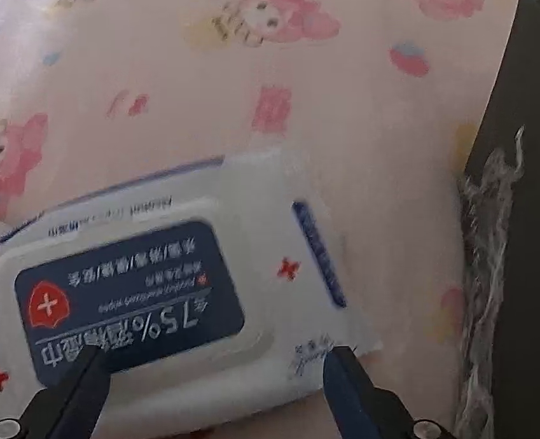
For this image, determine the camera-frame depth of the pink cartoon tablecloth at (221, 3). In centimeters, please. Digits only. 24.1
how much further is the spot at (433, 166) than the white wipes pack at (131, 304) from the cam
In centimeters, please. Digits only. 5.3
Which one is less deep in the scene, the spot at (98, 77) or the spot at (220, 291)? spot at (220, 291)
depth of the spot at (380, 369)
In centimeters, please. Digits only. 13.0
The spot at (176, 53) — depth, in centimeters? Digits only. 21.7
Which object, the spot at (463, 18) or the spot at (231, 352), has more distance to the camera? spot at (463, 18)
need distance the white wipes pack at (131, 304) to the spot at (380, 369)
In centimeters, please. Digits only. 8.9
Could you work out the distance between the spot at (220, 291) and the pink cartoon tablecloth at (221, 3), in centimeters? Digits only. 20.9
